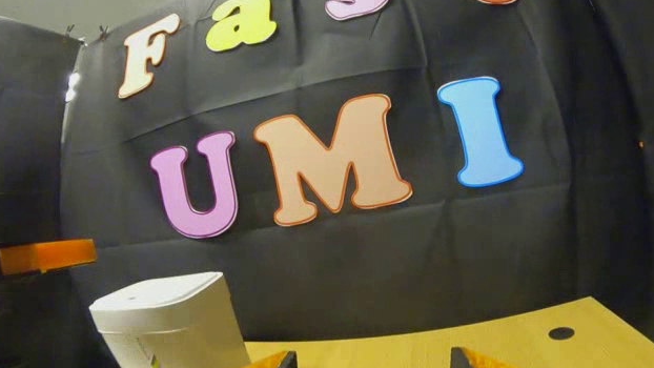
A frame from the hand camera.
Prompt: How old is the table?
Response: Can't tell from the photo.

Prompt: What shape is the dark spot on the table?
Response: It looks like an oval.

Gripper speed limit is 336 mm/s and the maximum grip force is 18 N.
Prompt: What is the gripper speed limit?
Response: The gripper speed limit is 336 mm/s.

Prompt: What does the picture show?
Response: Colorful cut-out letters hang on a black backdrop behind a light wooden table and a white container.

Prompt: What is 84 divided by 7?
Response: It's 12.

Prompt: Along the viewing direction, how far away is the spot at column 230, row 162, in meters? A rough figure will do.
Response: 0.87 m

